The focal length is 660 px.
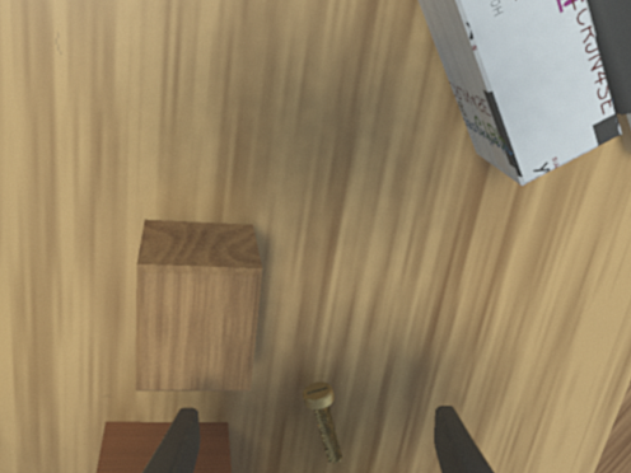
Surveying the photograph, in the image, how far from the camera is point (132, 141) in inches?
6.65

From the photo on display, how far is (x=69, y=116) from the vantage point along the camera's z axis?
0.16 meters

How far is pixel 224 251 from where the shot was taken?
0.536ft

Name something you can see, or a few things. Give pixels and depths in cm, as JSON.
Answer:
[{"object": "block", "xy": [196, 305], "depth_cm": 15.6}, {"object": "box", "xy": [517, 50], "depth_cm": 14.5}, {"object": "plug", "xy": [630, 57], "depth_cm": 17.0}, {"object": "bolt", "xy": [319, 402], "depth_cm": 19.9}]

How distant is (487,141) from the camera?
6.64 inches

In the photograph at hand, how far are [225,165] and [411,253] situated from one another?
2.38 inches

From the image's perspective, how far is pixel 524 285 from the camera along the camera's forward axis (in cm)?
20.7

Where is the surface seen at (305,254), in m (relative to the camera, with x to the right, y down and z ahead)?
(-0.003, 0.005, 0.190)

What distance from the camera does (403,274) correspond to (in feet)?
0.65

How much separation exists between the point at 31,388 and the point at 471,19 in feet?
0.51

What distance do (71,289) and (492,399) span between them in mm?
140

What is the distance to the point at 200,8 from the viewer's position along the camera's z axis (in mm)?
159

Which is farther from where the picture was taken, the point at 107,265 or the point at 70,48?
the point at 107,265

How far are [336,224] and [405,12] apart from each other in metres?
0.06

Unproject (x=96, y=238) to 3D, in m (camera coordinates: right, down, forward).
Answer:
(-0.059, 0.001, 0.177)

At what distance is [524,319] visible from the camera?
212 millimetres

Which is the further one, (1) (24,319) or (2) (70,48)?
(1) (24,319)
